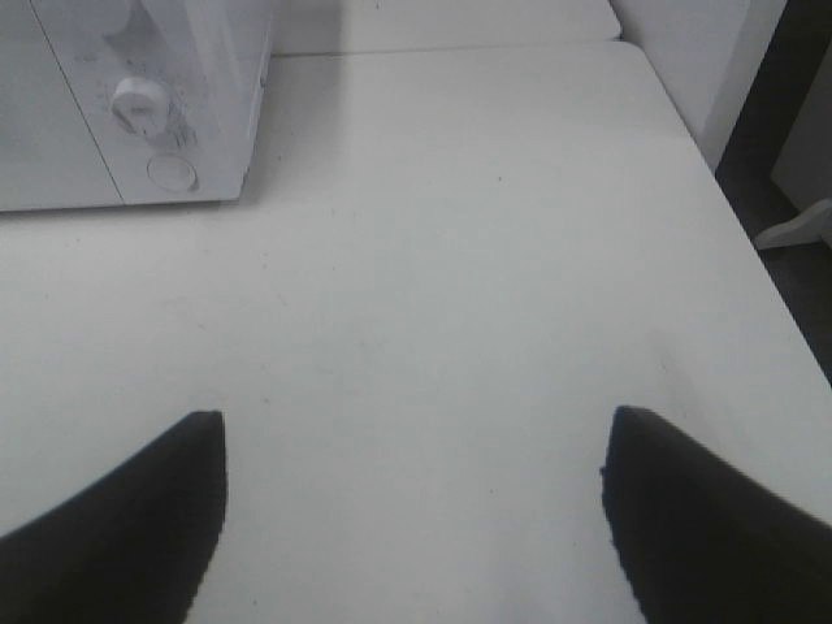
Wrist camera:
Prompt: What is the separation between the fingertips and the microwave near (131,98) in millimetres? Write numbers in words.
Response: three hundred ninety-seven millimetres

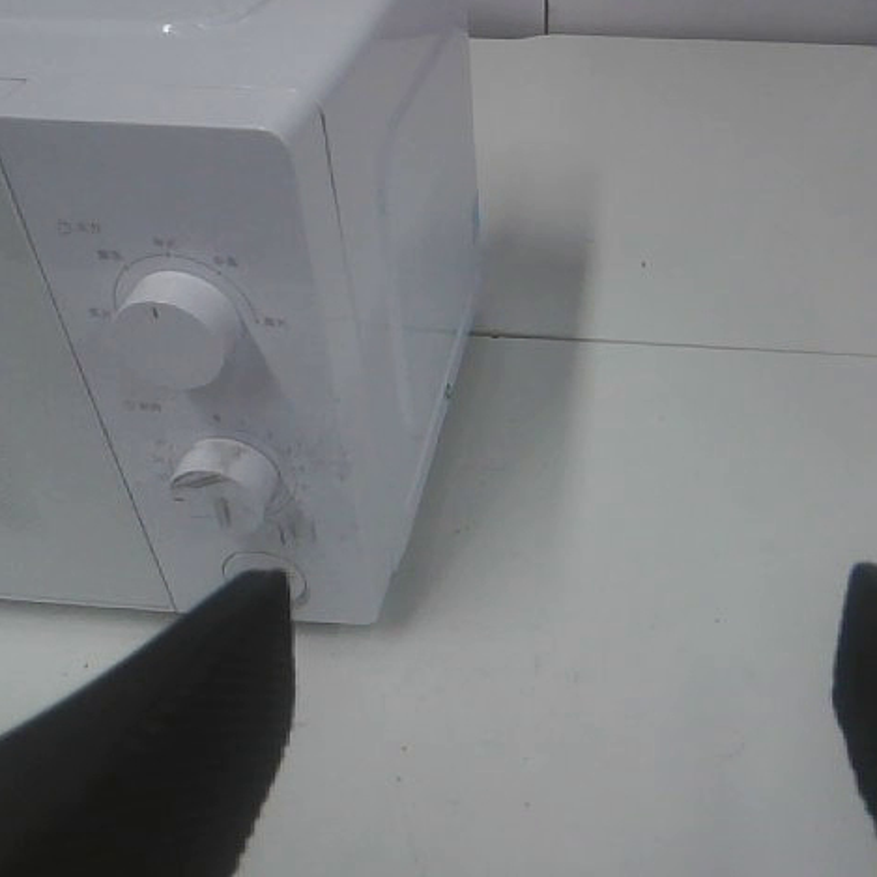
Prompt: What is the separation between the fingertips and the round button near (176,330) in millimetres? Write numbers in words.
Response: two hundred twenty-three millimetres

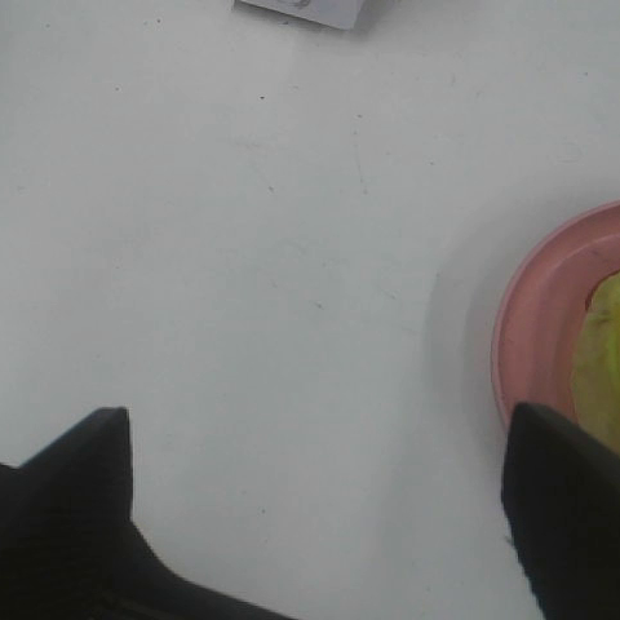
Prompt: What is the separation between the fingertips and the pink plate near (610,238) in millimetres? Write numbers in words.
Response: three hundred seventeen millimetres

